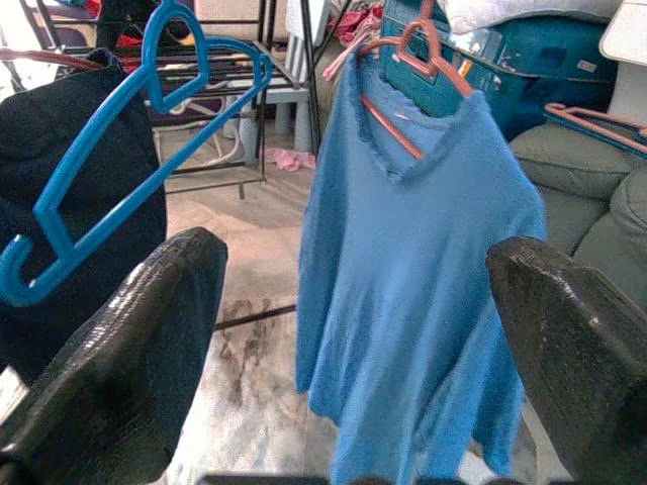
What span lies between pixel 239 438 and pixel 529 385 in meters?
0.839

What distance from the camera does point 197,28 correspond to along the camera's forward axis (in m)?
0.283

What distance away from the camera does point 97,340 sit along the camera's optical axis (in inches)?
2.39

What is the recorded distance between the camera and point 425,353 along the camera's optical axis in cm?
38.2

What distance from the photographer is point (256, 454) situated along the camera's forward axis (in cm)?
79.4

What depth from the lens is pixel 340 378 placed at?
1.926ft

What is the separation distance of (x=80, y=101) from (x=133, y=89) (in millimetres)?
117

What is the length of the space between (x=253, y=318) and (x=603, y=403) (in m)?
0.998

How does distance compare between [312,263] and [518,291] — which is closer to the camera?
[518,291]

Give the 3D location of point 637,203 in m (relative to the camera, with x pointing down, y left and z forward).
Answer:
(-0.056, -0.448, 0.582)

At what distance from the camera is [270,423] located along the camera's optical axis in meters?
0.840

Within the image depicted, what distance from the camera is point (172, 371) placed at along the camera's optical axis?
73mm

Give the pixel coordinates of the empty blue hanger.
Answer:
[120, 191]

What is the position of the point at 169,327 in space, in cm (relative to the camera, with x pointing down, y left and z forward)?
(1.5, 2.7, 7.0)

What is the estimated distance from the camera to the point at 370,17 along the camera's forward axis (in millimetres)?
1395

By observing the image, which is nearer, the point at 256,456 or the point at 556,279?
the point at 556,279

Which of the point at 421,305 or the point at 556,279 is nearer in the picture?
the point at 556,279

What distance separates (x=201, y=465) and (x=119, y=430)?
2.734 feet
